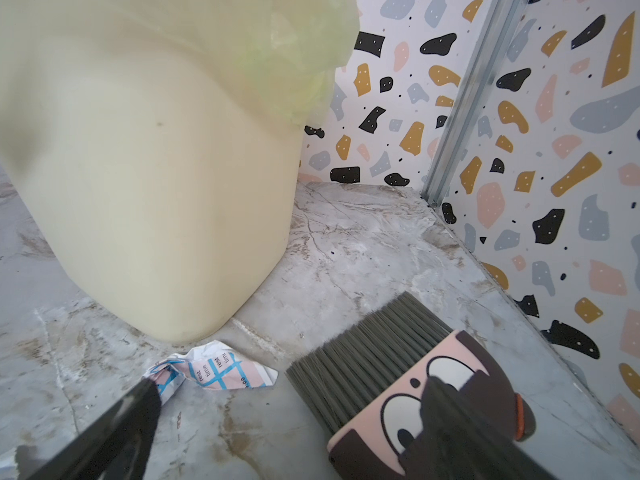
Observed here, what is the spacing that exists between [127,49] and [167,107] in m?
0.02

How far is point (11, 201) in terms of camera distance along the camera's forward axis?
12.39 inches

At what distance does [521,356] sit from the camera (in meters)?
0.26

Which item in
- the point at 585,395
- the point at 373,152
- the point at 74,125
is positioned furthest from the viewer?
the point at 373,152

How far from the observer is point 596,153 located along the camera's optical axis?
1.018ft

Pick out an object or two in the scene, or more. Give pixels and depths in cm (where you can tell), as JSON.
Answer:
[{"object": "printed scrap", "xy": [211, 368], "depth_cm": 19.4}, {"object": "yellow liner", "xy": [288, 56]}, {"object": "brush", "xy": [390, 353], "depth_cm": 22.8}]

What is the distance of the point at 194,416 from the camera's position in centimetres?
17.2

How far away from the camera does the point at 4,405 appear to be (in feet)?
0.51

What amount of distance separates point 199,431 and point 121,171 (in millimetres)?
154

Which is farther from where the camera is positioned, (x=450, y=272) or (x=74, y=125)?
(x=450, y=272)

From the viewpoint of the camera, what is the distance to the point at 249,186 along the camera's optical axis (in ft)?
0.58

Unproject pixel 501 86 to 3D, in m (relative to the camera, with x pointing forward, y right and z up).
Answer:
(0.419, 0.257, 0.207)

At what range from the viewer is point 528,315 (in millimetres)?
368

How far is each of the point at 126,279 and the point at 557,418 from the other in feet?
1.04

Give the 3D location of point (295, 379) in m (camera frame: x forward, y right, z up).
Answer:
(0.203, -0.020, -0.098)

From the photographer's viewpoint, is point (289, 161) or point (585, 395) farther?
point (585, 395)

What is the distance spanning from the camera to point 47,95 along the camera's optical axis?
0.324 ft

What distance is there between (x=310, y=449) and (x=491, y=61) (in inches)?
20.14
